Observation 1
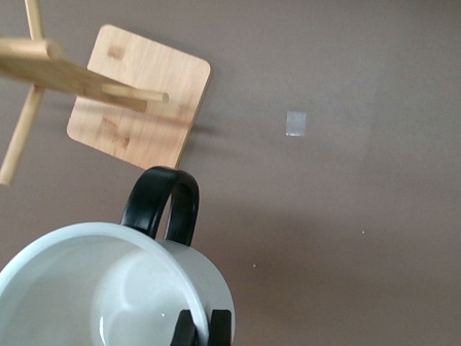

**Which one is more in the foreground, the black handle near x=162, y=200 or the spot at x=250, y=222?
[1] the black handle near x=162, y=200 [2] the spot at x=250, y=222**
[1] the black handle near x=162, y=200

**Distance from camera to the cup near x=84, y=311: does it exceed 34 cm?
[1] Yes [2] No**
[2] No

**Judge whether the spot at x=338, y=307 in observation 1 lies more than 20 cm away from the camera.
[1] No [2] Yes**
[2] Yes

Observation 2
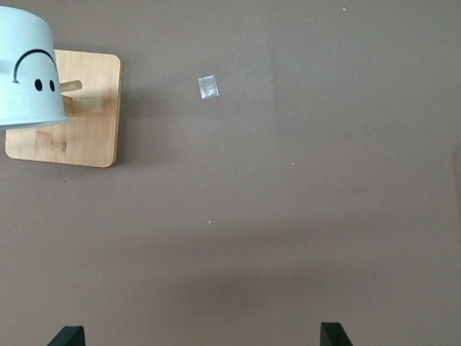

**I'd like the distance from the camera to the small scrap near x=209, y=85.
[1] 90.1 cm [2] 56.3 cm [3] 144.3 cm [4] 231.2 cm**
[2] 56.3 cm

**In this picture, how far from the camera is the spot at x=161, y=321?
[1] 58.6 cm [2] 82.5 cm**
[1] 58.6 cm

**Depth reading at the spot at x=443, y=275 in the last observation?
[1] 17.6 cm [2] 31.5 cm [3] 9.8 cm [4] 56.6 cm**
[4] 56.6 cm

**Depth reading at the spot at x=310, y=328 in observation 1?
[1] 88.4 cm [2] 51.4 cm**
[2] 51.4 cm

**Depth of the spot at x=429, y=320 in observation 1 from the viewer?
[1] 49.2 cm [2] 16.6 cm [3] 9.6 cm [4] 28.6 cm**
[1] 49.2 cm

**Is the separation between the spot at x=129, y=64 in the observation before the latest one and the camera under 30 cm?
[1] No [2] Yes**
[1] No

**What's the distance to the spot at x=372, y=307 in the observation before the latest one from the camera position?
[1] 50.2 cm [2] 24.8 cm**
[1] 50.2 cm

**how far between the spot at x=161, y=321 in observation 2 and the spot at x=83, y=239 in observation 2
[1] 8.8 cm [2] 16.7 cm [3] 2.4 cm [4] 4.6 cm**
[2] 16.7 cm

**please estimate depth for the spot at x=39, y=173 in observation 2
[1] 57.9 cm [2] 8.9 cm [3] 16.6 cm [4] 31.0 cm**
[1] 57.9 cm

